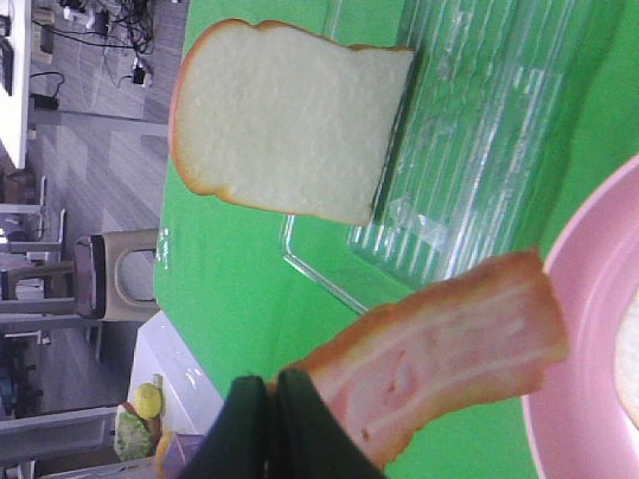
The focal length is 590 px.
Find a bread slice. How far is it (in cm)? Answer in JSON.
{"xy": [285, 112], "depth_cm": 32.7}
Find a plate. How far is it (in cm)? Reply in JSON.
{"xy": [582, 435], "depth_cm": 24.2}
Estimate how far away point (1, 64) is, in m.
1.772
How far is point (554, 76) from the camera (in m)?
0.272
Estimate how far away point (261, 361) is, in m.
0.500
